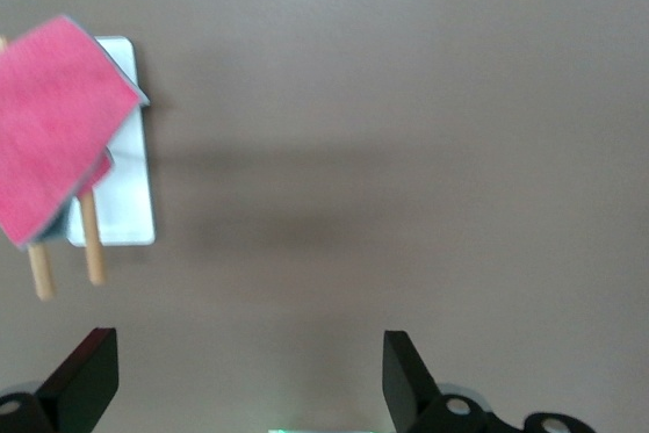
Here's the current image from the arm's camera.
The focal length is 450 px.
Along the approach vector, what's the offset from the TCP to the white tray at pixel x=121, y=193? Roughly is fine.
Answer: 37 centimetres
